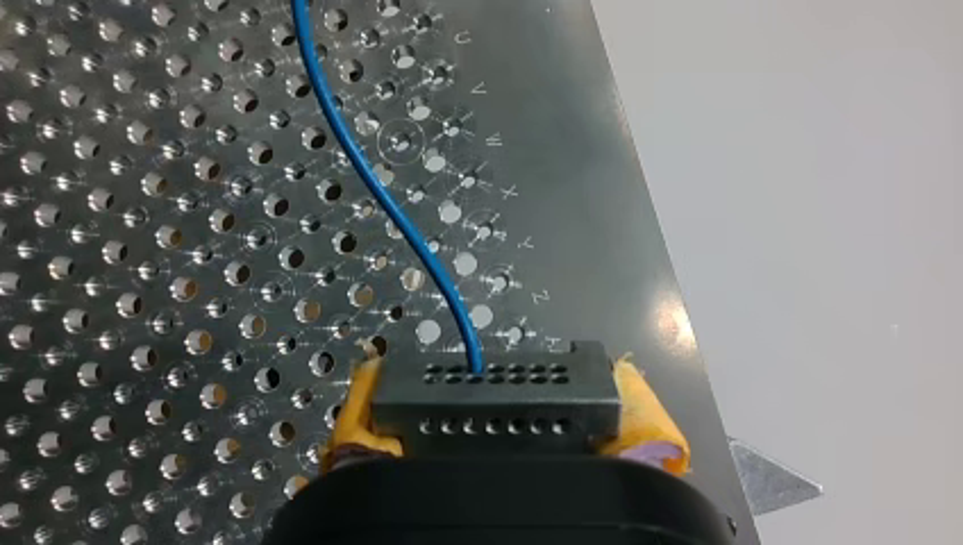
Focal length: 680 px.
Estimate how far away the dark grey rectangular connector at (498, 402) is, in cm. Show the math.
Actual span ≈ 3.8 cm
Edge pixels: (373, 410), (615, 395)
Apparent span = √((615 - 373)² + (410 - 395)²) = 242 px
Distance = focal length · actual span / apparent span = 680 · 3.8 / 242 = 10.7 cm
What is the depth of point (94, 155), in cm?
25.1
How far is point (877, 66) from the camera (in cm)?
26.0
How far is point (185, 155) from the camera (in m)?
0.251
